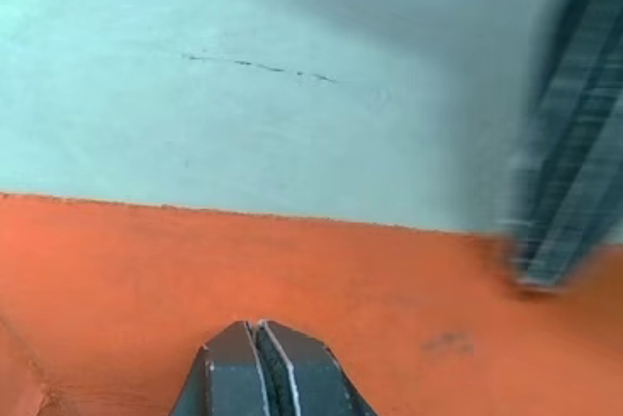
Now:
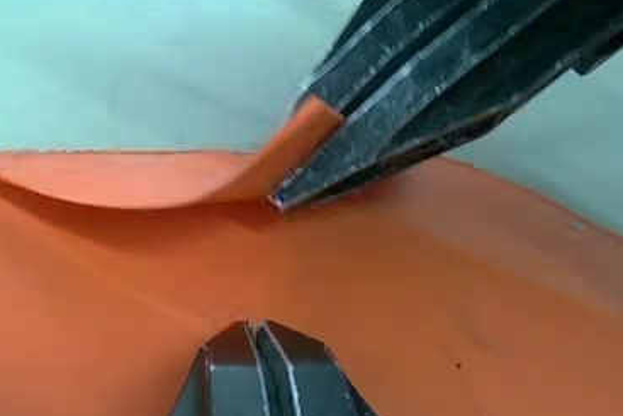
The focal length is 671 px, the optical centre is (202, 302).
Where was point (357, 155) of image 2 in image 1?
moved
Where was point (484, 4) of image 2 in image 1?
moved
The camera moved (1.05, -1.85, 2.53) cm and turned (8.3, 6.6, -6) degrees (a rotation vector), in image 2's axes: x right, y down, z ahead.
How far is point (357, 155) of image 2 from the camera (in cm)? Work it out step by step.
Match in image 1: it moved, so can't triangulate
Estimated depth ≈ 10.7 cm
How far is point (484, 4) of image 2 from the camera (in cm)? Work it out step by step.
Match in image 1: it moved, so can't triangulate
Estimated depth ≈ 10.0 cm
